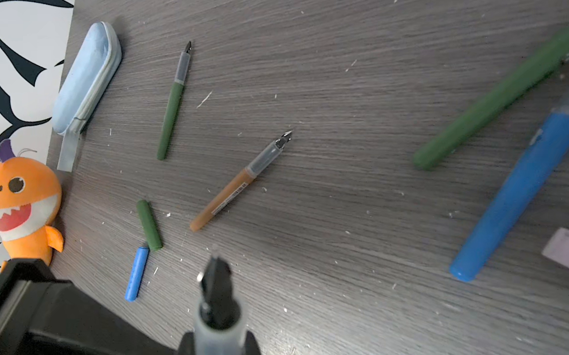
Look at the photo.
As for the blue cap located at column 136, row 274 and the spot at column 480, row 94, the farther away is the blue cap located at column 136, row 274.
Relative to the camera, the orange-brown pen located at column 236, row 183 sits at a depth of 24.4 centimetres.
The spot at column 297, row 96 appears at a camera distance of 23.5 centimetres.
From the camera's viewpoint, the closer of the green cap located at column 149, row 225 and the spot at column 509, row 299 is the spot at column 509, row 299.
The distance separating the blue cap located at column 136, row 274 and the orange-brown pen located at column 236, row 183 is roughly 16.3 centimetres.
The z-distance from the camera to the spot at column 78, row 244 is 39.9 centimetres.
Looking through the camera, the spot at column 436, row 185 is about 18.4 centimetres away.
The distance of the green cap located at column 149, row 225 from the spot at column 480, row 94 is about 28.4 centimetres.
